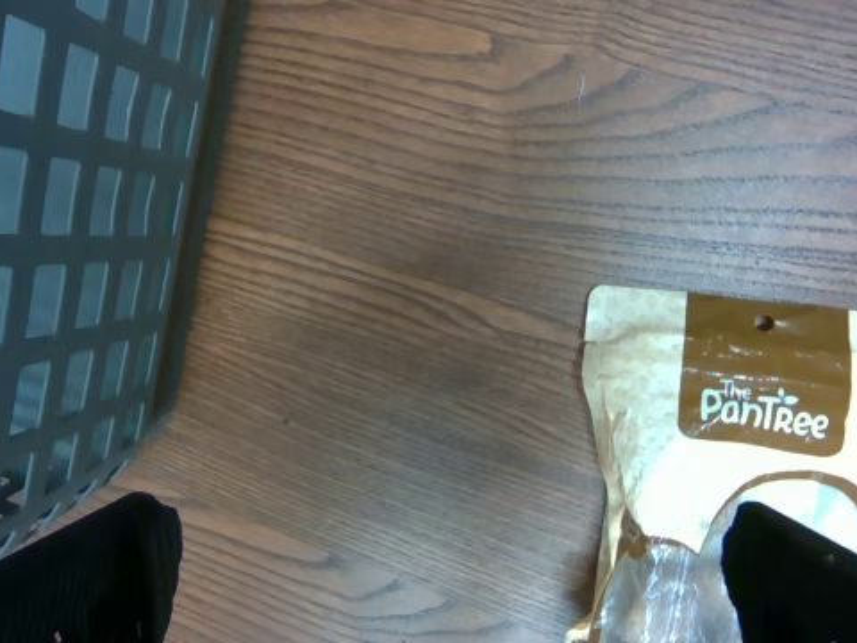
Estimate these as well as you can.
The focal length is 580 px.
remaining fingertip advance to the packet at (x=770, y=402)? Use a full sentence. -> Measured along the approach axis, the fingertips are short of the packet at (x=770, y=402) by 136 mm.
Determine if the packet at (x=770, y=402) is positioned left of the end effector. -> No
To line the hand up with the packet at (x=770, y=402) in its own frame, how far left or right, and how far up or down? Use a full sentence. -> The sideways and vertical offset from the gripper's axis to the packet at (x=770, y=402) is 139 mm to the right and 67 mm down.
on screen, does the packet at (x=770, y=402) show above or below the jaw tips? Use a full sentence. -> The packet at (x=770, y=402) appears above the jaw tips in the shot.
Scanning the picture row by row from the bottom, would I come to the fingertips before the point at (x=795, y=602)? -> No.
